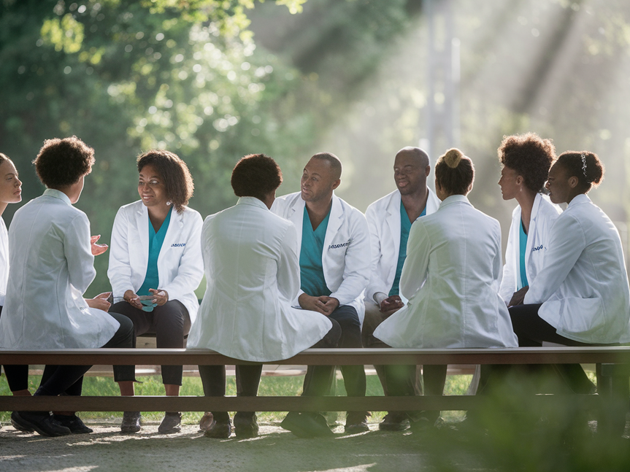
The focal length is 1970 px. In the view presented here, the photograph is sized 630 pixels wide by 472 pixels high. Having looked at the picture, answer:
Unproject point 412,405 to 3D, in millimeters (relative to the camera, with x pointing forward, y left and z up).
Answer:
(11379, -560, -976)

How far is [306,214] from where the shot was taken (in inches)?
559

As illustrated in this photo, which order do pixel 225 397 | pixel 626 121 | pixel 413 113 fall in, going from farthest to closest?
pixel 413 113, pixel 626 121, pixel 225 397

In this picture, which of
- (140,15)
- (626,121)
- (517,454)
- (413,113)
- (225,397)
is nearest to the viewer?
(517,454)

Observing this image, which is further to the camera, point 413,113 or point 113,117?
point 413,113

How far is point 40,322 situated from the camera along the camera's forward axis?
11.7 meters

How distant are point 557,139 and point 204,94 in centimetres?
810

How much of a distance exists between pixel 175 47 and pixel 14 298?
21.8 meters

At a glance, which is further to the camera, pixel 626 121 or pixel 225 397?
pixel 626 121

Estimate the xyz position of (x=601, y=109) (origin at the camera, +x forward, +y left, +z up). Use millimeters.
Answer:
(42140, -6117, 2715)

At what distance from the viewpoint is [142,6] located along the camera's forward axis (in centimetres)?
2921

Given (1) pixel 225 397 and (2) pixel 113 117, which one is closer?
(1) pixel 225 397

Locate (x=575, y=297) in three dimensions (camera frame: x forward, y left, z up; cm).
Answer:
(1202, -159, -37)

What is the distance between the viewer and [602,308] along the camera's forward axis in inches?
468

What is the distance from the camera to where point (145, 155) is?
13.8 m

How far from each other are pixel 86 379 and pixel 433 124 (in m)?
15.0

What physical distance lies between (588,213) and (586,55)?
1121 inches

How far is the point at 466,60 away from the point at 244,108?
5.59 meters

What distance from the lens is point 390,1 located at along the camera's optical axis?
43076mm

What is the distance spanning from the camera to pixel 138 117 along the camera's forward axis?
36.9 meters

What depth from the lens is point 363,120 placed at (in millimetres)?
68964

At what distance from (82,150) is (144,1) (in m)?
12.2

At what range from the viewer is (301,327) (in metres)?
11.5
